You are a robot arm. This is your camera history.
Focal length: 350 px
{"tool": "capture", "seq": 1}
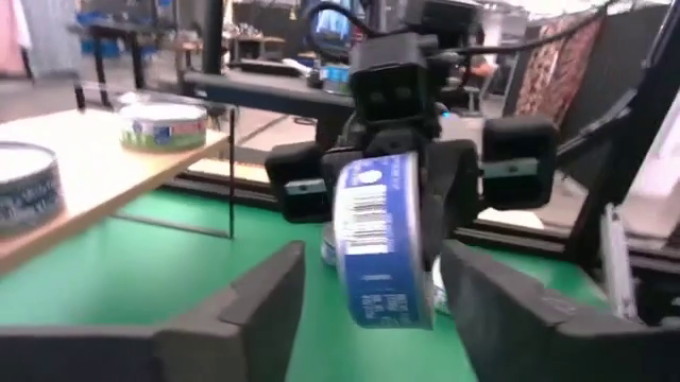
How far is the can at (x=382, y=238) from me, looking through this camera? roughly 5.3 inches
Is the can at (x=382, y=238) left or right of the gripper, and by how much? right 0.2 inches
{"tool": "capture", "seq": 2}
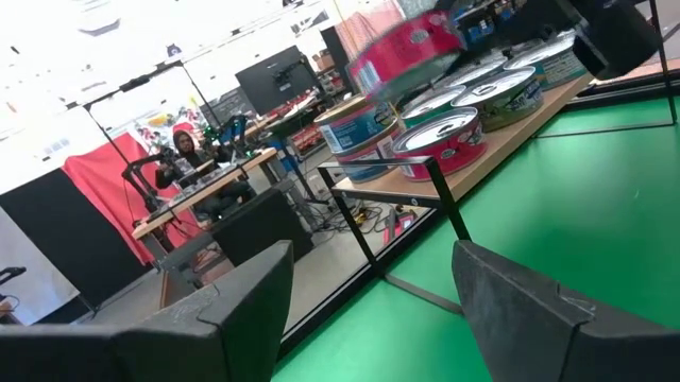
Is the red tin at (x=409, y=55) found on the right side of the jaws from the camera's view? yes
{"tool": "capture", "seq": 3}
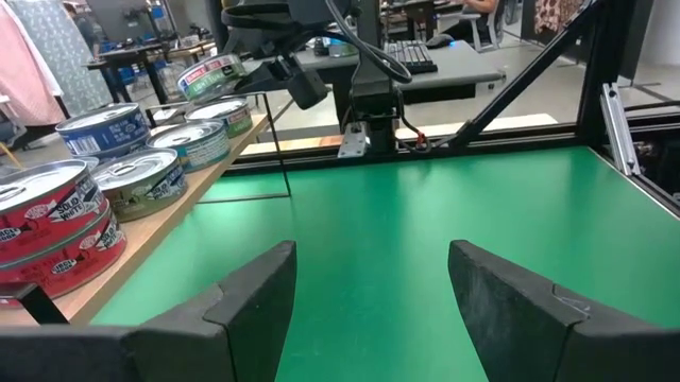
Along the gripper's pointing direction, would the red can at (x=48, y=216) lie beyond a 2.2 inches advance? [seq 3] yes
